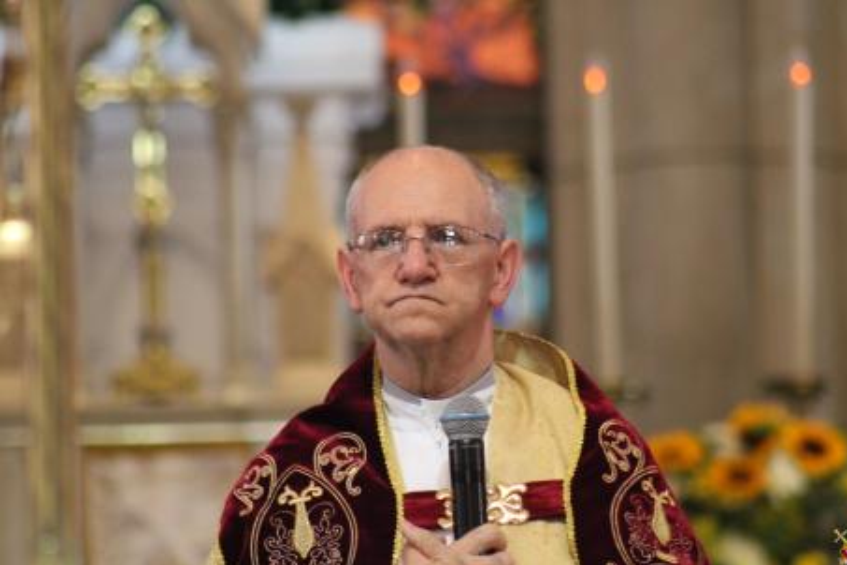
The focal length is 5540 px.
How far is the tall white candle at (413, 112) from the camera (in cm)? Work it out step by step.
Edge pixels: (409, 69), (410, 146)
Actual size: about 16.6 cm
Size in the image = sqrt((410 - 409)^2 + (146 - 69)^2) = 77 px
Distance = focal length * actual size / size in the image = 5540 * 16.6 / 77 = 1194.3 cm
